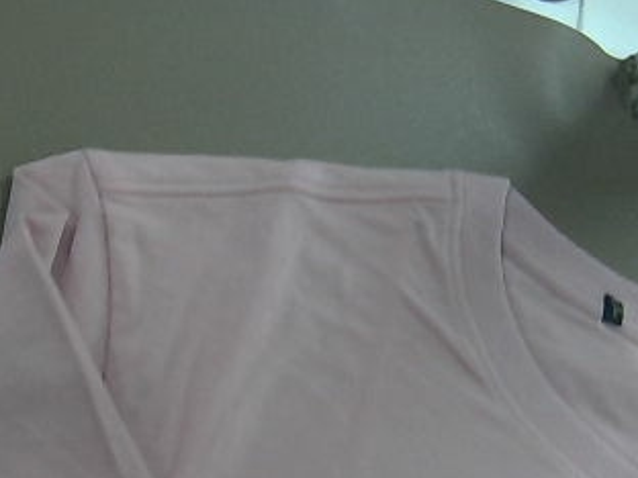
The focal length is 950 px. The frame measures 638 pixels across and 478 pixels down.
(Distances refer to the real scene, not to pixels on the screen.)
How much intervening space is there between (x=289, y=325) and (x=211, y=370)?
30 millimetres

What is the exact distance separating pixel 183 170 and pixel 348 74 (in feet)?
0.254

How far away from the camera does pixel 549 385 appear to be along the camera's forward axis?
12.54 inches

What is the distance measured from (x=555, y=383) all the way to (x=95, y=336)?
15.3 cm

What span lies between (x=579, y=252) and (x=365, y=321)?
3.70 inches

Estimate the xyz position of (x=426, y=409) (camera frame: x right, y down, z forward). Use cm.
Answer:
(3.3, 5.3, 29.6)

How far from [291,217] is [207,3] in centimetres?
8.4

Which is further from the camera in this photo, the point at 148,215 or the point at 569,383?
the point at 569,383

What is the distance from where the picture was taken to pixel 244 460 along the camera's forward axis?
26.6 cm

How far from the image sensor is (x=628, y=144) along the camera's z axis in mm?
382

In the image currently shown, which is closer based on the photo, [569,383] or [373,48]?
[569,383]

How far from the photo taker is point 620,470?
0.315 m

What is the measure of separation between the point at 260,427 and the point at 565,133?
175 mm

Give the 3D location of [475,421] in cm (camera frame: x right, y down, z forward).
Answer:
(4.9, 5.8, 30.2)

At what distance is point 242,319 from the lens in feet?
0.934

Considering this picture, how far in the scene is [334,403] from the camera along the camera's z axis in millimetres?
285

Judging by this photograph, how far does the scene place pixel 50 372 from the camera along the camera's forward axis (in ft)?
0.836

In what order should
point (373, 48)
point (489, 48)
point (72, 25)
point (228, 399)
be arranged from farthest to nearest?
point (489, 48) > point (373, 48) > point (72, 25) > point (228, 399)

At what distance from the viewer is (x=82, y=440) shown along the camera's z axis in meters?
0.251

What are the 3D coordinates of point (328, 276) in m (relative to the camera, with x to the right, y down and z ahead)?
(0.003, 0.012, 0.303)

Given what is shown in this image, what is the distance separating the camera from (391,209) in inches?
12.76

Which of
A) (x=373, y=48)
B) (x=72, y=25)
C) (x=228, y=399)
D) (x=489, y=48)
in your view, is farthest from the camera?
(x=489, y=48)

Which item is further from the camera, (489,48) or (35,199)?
(489,48)
